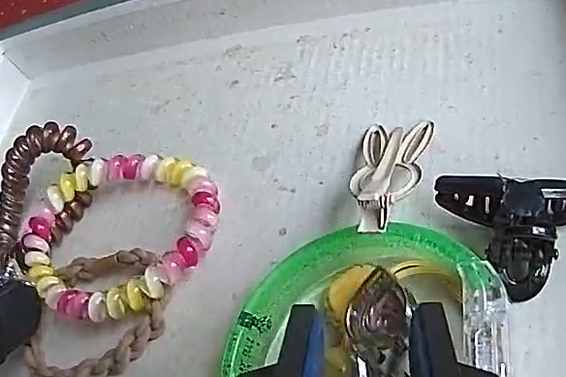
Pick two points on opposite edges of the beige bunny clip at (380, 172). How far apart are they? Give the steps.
Actual span: about 1.8 cm
Edges: (357, 166), (418, 183)
Apparent span = sqrt((418 - 357)^2 + (183 - 166)^2) = 63 px
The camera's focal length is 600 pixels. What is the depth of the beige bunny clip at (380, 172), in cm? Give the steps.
Depth = focal length * actual span / apparent span = 600 * 1.8 / 63 = 17.1 cm
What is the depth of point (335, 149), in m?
0.19
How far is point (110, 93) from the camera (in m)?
0.24
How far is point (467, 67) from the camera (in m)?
0.19
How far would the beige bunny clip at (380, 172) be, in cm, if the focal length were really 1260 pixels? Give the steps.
Depth = focal length * actual span / apparent span = 1260 * 1.8 / 63 = 36.0 cm
